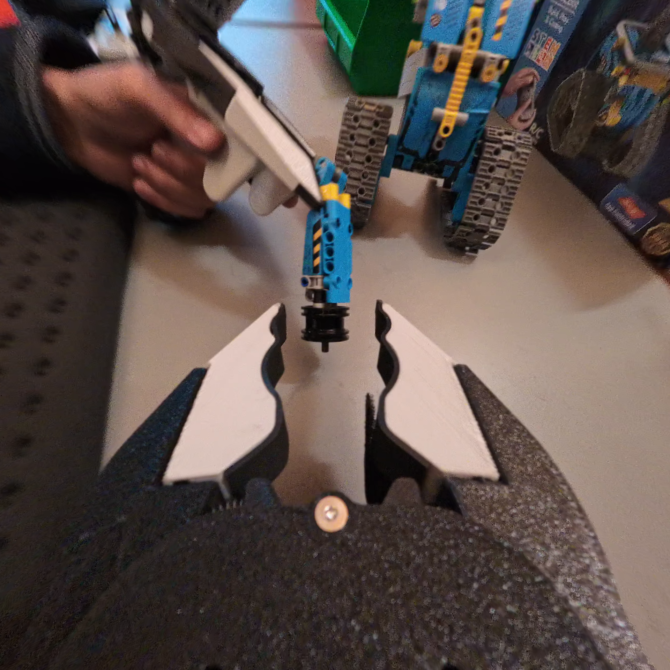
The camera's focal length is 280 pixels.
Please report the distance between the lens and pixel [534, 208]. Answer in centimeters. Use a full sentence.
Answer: Pixel [534, 208] has a depth from the camera of 32.2 cm.
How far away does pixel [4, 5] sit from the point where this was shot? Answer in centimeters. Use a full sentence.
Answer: Pixel [4, 5] is at a depth of 138.7 cm.
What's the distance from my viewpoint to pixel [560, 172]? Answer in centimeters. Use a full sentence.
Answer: Pixel [560, 172] lies at roughly 36.2 cm from the camera.
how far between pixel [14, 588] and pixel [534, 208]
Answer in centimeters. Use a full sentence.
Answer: The Euclidean distance from pixel [14, 588] to pixel [534, 208] measures 48.7 cm.
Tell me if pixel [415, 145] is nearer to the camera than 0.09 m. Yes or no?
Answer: no
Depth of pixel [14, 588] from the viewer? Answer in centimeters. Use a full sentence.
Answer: In camera coordinates, pixel [14, 588] has a depth of 11.9 cm.
